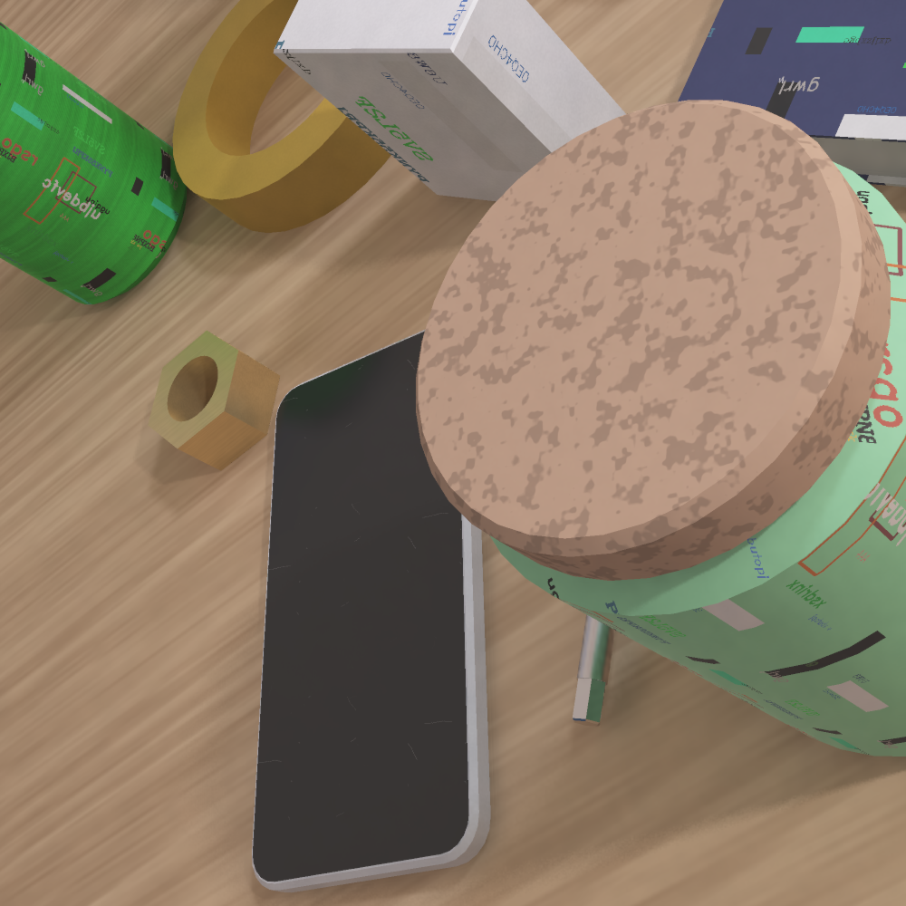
(1) Report the depth value at the nut seen at (228, 407).
Solution: 41.5 cm
(2) is the camera less than 40 cm away from the point at (160, 115)
Solution: no
(3) Calculate the distance from the point at (457, 639) to the phone seen at (368, 643).
Solution: 3.1 cm
(4) Would the phone seen at (368, 643) be more than 50 cm from the camera in this shot?
Solution: no
